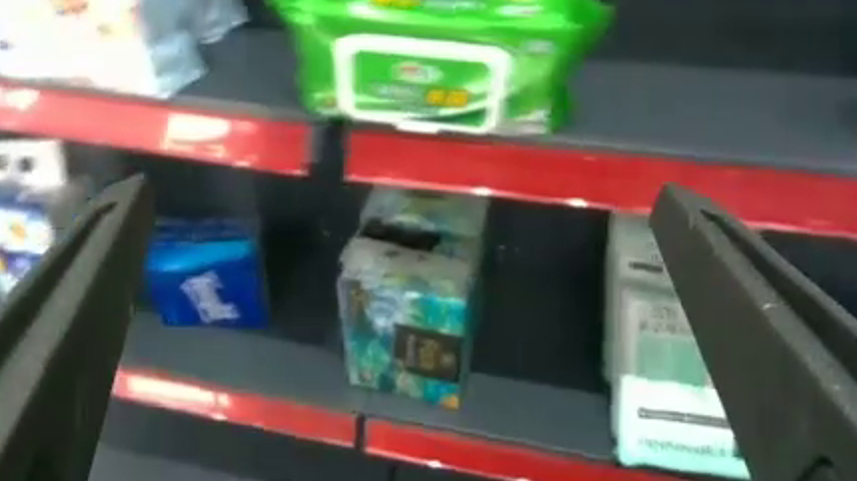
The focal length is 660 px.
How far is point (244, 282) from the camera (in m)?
0.810
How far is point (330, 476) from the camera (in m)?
1.079
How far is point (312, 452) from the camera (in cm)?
111.2
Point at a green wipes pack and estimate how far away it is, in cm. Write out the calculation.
Position in the image: (434, 46)
Edge pixels: (295, 49), (582, 57)
Apparent size = √((582 - 295)² + (57 - 49)²) = 287 px
Physical size ≈ 19.3 cm
Distance = focal length × physical size / apparent size = 660 × 19.3 / 287 = 44.4 cm
